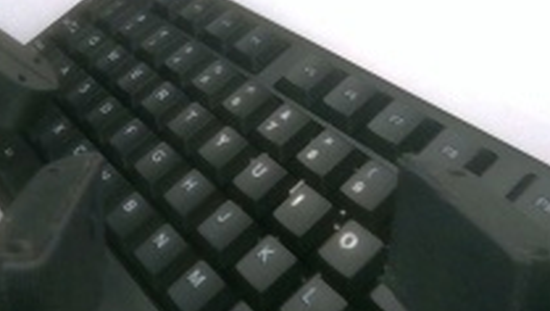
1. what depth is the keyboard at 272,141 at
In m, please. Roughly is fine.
0.19 meters
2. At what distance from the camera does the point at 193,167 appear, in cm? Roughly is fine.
20 centimeters
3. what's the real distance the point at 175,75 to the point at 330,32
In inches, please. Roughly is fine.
3 inches
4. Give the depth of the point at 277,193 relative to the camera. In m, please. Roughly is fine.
0.18 meters
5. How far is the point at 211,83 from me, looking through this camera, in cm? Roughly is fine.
21 centimeters
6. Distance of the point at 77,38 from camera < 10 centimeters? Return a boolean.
false
